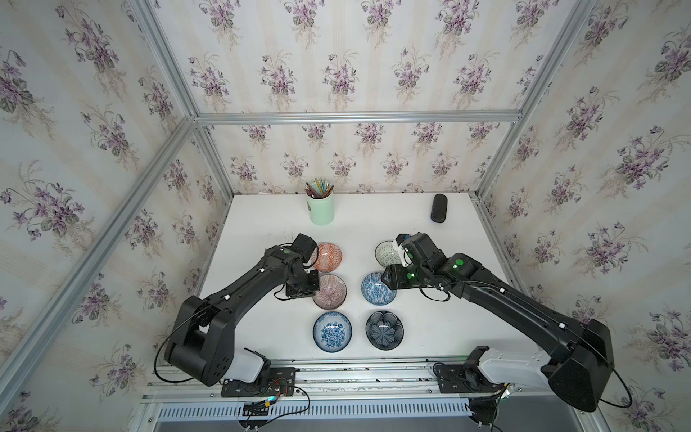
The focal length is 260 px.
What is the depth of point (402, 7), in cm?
75.2
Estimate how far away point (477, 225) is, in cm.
112.7
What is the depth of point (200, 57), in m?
0.83
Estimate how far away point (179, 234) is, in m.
0.91
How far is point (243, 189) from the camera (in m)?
1.25
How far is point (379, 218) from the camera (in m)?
1.14
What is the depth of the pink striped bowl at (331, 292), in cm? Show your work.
Edge pixels: (325, 309), (337, 275)
Actual size ~ 11.4 cm
Size in pixels = sqrt((337 - 325)**2 + (309 - 275)**2) = 36 px
Depth = focal length * actual size / size in pixels = 260 * 11.4 / 36 = 82.3 cm
